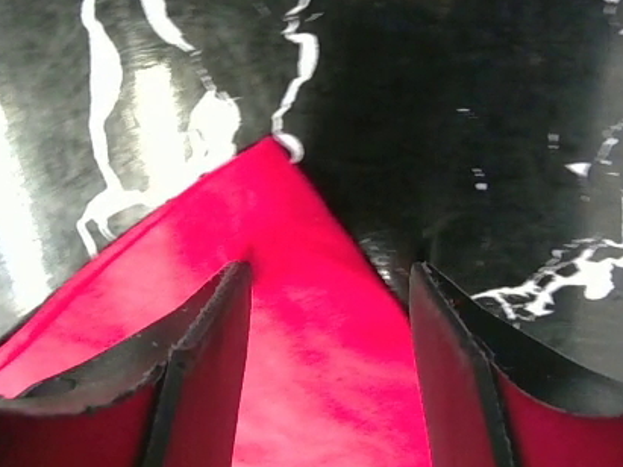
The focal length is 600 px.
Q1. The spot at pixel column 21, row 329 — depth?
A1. 6.9 in

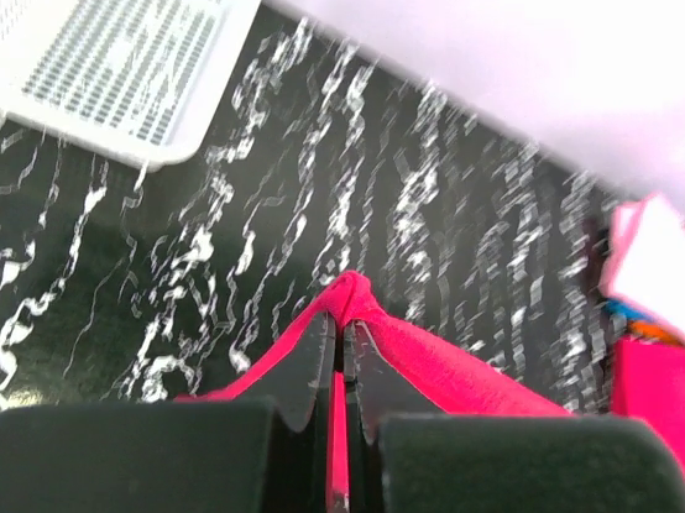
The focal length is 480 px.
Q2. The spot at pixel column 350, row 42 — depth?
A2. 30.2 in

